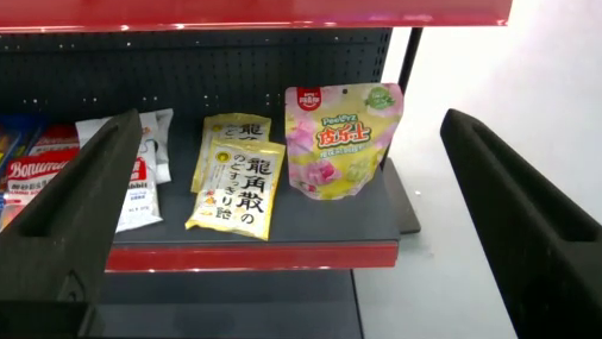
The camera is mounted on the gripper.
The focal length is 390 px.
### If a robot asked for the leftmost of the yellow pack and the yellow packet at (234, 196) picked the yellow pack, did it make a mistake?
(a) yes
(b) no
(a) yes

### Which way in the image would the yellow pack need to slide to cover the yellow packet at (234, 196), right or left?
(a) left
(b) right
(a) left

